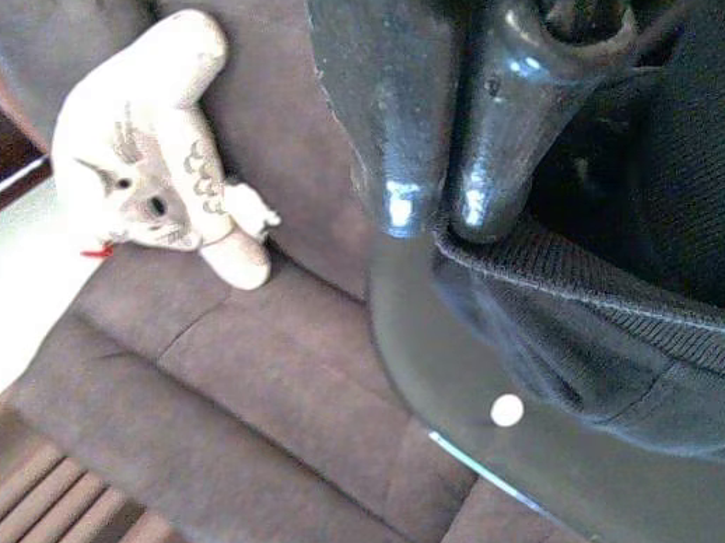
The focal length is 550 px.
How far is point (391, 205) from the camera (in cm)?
7.8
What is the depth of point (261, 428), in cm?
87.4
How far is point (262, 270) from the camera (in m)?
0.888
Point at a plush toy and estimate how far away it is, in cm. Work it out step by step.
Pixel: (154, 158)
Edge pixels: (56, 197), (217, 149)
Span in pixels = sqrt((217 - 56)^2 + (197 - 149)^2) = 168 px
Physical span ≈ 21.4 cm
Depth = focal length * physical span / span in pixels = 550 * 21.4 / 168 = 70.1 cm
